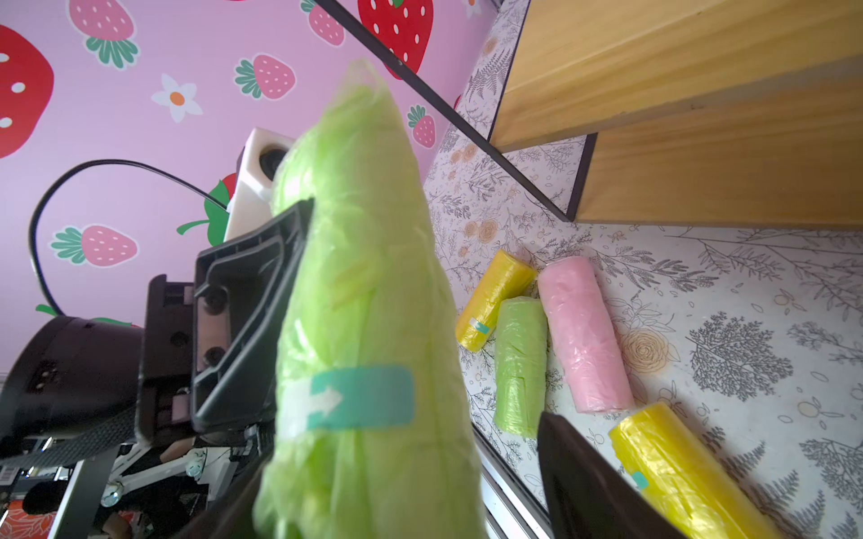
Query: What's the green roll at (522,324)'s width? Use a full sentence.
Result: The physical width of the green roll at (522,324) comes out to 0.054 m.
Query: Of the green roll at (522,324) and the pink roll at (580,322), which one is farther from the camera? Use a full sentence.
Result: Comparing how far the pink roll at (580,322) and the green roll at (522,324) are from the camera, the farther is the green roll.
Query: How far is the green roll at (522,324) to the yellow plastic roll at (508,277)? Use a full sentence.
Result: The vector from the green roll at (522,324) to the yellow plastic roll at (508,277) has a length of 0.064 m.
